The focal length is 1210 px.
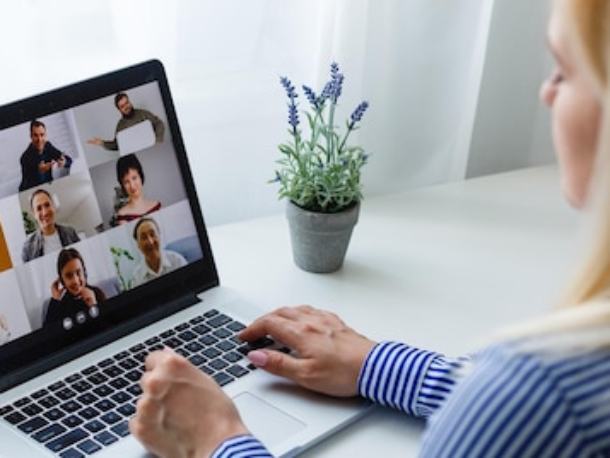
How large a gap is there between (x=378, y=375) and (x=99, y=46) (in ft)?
1.75

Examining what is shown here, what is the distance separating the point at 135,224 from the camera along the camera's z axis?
1156 mm

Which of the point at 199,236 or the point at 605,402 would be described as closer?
the point at 605,402

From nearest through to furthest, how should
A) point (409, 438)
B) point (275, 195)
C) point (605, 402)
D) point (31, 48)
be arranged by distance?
1. point (605, 402)
2. point (409, 438)
3. point (31, 48)
4. point (275, 195)

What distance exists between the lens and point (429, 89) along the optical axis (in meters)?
1.58

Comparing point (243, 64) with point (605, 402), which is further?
point (243, 64)

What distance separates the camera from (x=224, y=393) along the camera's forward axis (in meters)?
0.97

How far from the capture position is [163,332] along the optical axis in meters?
1.15

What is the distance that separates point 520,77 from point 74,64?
66cm

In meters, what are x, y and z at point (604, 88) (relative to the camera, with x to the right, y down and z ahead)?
(0.16, -0.07, 0.64)

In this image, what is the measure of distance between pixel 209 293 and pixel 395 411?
0.84 feet

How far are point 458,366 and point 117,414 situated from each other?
11.8 inches

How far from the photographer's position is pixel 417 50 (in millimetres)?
1551

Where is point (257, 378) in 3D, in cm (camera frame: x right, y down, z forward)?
(-4, 14, 110)

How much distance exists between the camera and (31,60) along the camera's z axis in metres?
1.31

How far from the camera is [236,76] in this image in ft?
4.76

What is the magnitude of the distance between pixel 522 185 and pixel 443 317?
16.3 inches

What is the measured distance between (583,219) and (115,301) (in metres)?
0.57

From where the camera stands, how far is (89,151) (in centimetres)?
112

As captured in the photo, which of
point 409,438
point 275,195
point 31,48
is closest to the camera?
point 409,438

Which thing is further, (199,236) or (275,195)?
(275,195)

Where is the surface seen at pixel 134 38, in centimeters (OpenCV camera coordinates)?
(-19, -21, 136)

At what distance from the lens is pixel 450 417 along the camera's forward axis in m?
0.70
